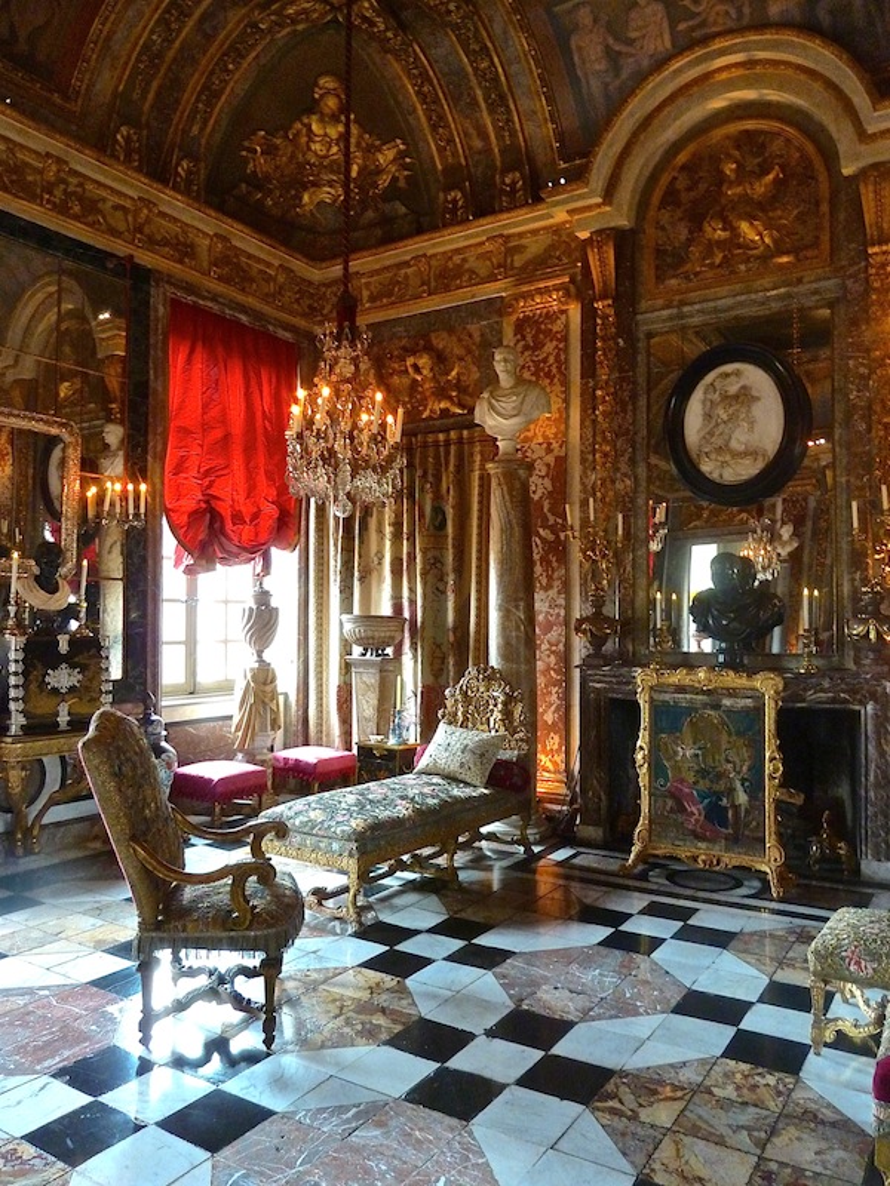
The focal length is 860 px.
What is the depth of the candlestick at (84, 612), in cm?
686.7
